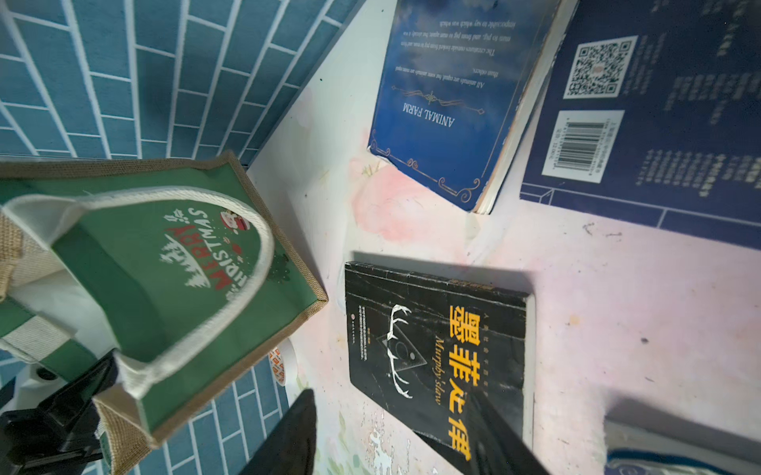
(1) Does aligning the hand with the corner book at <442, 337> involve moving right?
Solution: yes
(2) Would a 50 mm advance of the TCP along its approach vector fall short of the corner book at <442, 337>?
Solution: yes
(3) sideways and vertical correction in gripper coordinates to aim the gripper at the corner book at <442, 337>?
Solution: right: 50 mm, then down: 82 mm
